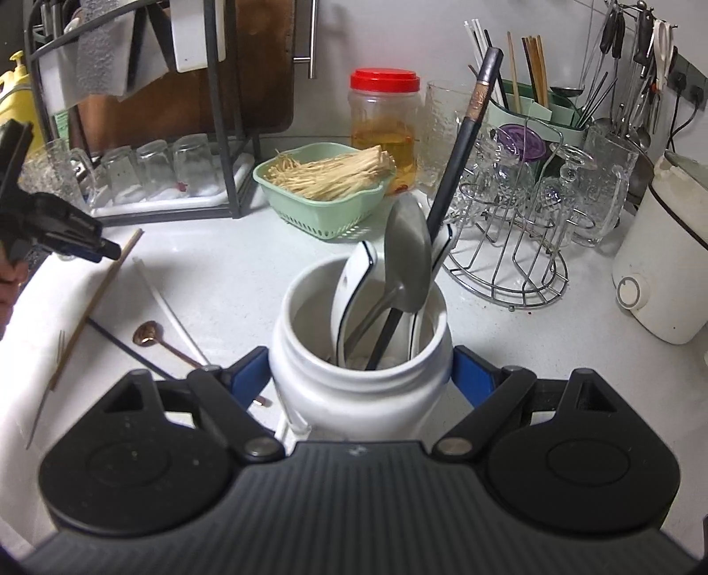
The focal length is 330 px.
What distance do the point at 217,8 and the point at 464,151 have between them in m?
0.333

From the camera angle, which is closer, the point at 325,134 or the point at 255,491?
the point at 255,491

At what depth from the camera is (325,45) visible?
0.392 m

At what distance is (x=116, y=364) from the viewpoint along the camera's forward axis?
0.228 metres

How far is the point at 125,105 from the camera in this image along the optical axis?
35.9 cm

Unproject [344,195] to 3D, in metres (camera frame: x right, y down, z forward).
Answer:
(-0.014, -0.080, 0.336)

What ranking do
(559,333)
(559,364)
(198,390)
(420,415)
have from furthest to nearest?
(559,333), (559,364), (420,415), (198,390)

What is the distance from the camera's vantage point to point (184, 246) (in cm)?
35.3

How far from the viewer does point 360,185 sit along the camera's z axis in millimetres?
322

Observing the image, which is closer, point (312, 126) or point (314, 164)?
point (314, 164)

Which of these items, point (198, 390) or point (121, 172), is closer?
point (198, 390)

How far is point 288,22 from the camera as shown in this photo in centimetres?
33.0

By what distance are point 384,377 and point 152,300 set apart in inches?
11.34

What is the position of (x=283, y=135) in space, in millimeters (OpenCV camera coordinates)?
(-122, -224, 494)

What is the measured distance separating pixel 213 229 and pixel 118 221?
170mm

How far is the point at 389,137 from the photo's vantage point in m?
0.395

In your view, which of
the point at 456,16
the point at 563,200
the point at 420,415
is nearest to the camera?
the point at 420,415

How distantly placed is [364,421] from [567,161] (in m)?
0.345

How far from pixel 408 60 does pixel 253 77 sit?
0.735 ft

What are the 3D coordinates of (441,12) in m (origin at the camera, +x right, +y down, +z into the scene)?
(0.120, -0.376, 0.352)

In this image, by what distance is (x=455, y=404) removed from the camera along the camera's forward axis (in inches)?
8.79

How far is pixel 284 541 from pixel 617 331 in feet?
1.256

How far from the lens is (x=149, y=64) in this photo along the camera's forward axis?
270 millimetres
